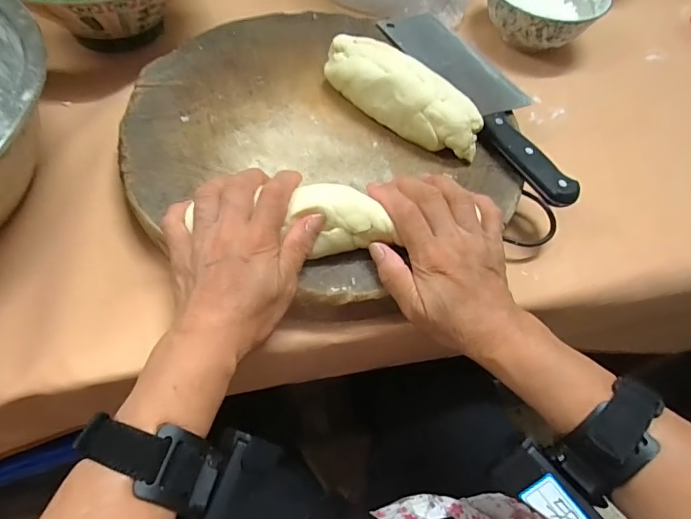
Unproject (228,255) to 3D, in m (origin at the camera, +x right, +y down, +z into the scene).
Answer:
(-0.075, -0.003, 0.283)

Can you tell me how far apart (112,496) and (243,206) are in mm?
178

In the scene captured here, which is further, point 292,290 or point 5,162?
point 5,162

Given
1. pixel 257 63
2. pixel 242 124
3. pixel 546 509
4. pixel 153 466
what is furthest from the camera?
pixel 257 63

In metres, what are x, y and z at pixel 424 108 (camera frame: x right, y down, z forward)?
(0.066, -0.126, 0.367)

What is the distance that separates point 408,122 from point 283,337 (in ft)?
0.682

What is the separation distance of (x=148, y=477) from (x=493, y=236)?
0.874ft

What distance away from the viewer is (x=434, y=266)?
30.0cm

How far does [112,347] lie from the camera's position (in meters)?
0.322

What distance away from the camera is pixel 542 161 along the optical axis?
374mm

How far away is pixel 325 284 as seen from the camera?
1.037ft

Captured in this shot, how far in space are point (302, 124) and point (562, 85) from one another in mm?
337

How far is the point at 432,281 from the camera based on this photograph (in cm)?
29.9

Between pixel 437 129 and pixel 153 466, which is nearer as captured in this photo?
pixel 153 466

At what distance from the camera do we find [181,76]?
420 millimetres

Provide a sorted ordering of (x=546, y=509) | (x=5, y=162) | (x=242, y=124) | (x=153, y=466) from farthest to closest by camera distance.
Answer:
(x=242, y=124) → (x=5, y=162) → (x=546, y=509) → (x=153, y=466)

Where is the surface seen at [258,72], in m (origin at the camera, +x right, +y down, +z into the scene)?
(-0.085, -0.183, 0.433)

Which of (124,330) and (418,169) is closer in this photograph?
(124,330)

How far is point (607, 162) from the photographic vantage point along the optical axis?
1.720 ft

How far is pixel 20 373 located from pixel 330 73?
345mm

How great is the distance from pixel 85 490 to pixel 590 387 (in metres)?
0.286

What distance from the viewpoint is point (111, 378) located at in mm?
315

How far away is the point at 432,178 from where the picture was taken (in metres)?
0.341
